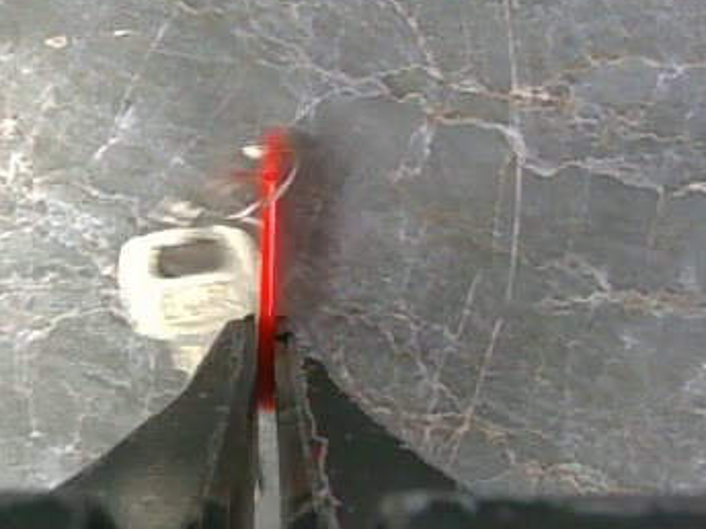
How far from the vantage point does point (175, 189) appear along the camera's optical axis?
0.528 feet

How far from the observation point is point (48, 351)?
16.3 cm

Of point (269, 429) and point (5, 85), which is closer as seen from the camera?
point (269, 429)

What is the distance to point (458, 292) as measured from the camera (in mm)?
165

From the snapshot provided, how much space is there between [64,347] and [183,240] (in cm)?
3.0

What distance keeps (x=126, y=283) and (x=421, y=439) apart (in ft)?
0.203

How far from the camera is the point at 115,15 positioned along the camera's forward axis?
15.7 cm

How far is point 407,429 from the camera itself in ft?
0.548

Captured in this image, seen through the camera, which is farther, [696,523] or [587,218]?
[587,218]

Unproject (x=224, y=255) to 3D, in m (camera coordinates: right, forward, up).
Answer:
(-0.024, 0.162, 0.002)

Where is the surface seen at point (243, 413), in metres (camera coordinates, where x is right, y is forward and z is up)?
(-0.013, 0.105, -0.018)

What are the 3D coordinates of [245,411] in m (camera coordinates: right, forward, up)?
(-0.013, 0.102, -0.017)

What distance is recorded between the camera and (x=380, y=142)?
16.2 centimetres

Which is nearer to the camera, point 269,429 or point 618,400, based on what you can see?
point 269,429

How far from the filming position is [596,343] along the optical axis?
0.167 m

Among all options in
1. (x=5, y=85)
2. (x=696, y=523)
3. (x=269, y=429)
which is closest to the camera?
(x=696, y=523)

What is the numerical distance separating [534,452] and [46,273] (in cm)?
9.6

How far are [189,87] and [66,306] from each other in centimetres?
4.7

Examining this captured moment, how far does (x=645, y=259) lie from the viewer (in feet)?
0.544

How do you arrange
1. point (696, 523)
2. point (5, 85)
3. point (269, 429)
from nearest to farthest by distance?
point (696, 523)
point (269, 429)
point (5, 85)

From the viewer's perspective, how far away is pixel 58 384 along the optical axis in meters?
0.163

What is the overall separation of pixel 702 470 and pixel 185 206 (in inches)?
4.21

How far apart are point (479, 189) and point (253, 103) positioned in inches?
1.73
